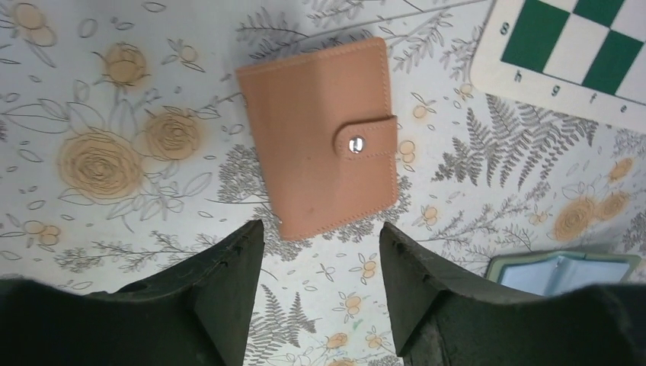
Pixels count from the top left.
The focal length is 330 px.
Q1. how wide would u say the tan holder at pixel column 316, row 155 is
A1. 80 millimeters

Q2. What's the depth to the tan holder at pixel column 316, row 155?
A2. 182 millimeters

